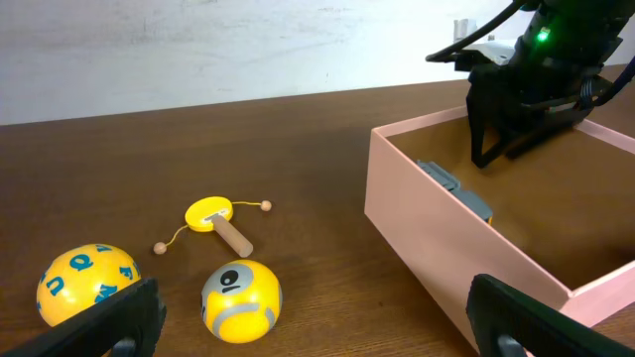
How far ahead, along the approach direction, is the yellow ball @ (93, 271) from the gripper fingers, in metres? Answer: 0.101
How far does the yellow ball @ (93, 271) sit to either side of the jaws, in metres? Answer: left 0.157
